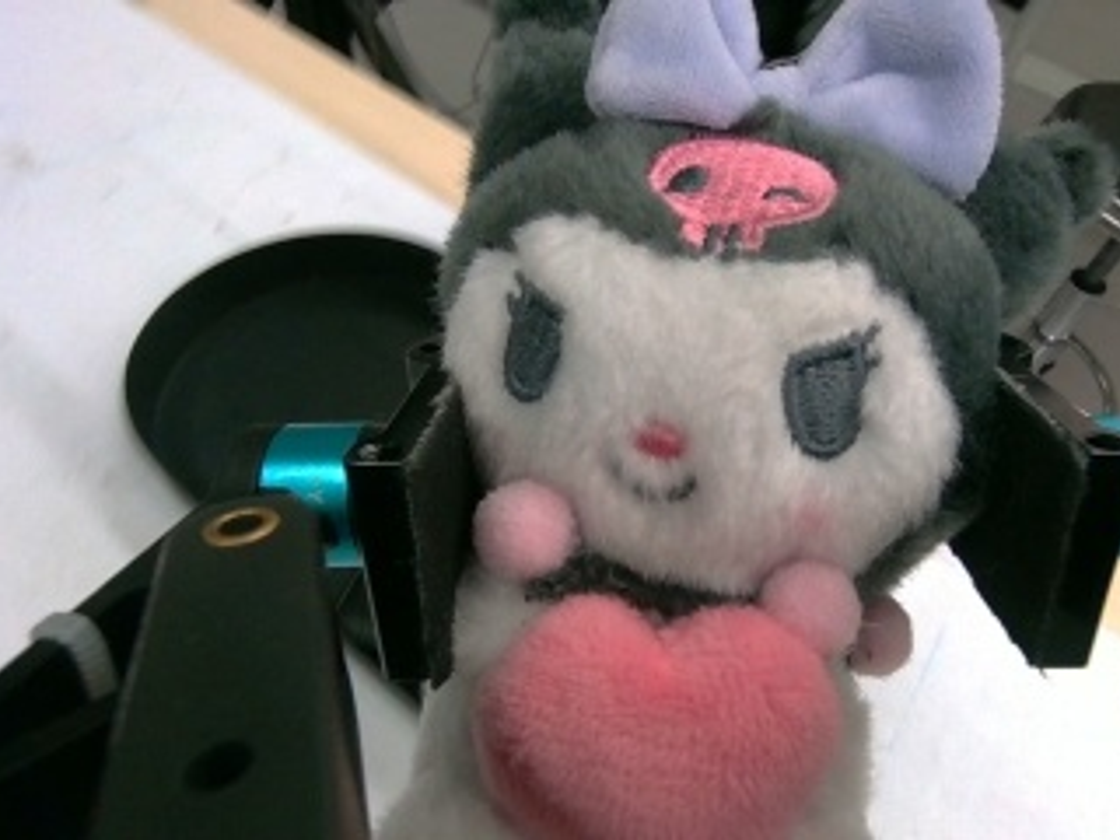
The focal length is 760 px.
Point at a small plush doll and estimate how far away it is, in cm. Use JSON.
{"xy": [757, 239], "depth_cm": 8.5}
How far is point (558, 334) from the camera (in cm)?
8.6
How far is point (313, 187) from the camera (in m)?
0.40
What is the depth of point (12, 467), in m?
0.29
